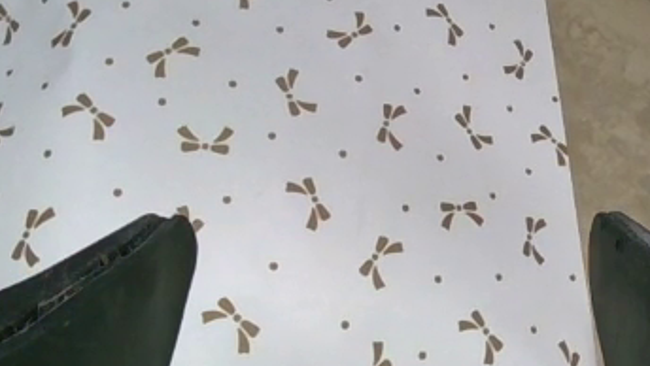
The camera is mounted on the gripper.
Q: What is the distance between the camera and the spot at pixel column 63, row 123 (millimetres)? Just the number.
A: 268
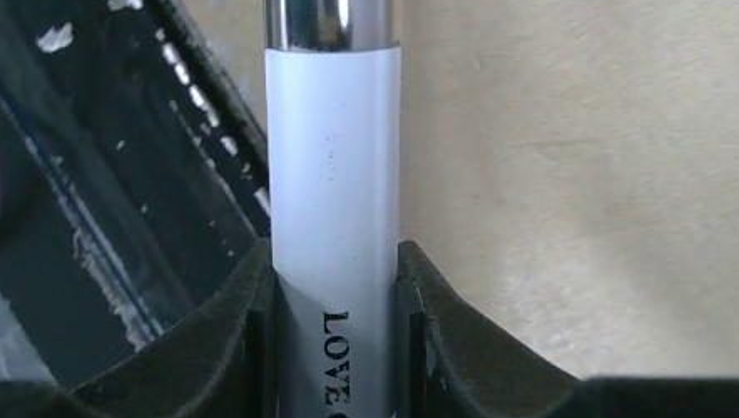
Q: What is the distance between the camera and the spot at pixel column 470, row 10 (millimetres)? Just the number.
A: 180
